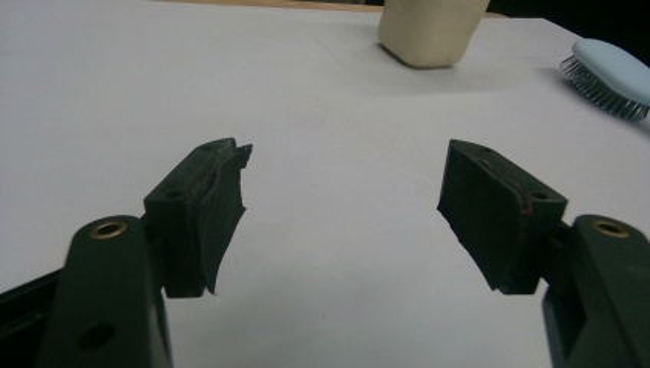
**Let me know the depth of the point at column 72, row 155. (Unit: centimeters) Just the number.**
17.8

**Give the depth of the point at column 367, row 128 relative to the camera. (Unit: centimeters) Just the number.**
25.2

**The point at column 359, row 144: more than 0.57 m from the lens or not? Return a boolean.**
False

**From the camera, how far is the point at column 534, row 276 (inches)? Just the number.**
3.3

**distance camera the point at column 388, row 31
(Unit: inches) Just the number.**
14.0

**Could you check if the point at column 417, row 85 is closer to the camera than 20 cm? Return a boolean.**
False

